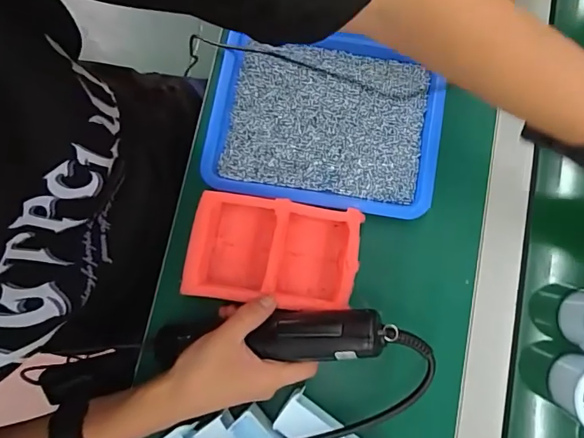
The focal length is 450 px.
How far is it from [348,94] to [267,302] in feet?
0.698

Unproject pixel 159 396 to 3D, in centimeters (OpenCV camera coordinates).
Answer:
(-9.7, 13.4, 37.5)

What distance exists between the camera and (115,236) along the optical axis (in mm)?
493

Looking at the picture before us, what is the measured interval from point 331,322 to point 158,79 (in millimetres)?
402

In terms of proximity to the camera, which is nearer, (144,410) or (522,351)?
(144,410)

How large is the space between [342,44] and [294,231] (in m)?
0.190

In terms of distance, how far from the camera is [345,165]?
43.0cm

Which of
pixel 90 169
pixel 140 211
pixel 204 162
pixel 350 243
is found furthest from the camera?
pixel 140 211

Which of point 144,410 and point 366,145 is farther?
point 366,145

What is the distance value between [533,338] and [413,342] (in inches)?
7.77

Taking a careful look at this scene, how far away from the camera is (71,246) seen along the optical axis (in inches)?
15.52

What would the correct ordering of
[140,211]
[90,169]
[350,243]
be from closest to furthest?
[90,169] < [350,243] < [140,211]

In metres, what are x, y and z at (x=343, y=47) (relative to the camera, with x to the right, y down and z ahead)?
(0.052, -0.171, 0.430)

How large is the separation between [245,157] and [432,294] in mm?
225

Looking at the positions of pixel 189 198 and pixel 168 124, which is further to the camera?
pixel 168 124

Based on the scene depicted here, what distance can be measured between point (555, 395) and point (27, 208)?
0.465 m

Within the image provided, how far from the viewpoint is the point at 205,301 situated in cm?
43.0

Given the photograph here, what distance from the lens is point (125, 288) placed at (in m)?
0.488

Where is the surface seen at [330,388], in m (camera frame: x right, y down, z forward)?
(0.039, 0.154, 0.426)

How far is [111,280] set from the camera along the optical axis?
487mm

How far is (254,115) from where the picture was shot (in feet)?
1.441

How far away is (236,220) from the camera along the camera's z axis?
0.432 metres

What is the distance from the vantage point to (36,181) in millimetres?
329
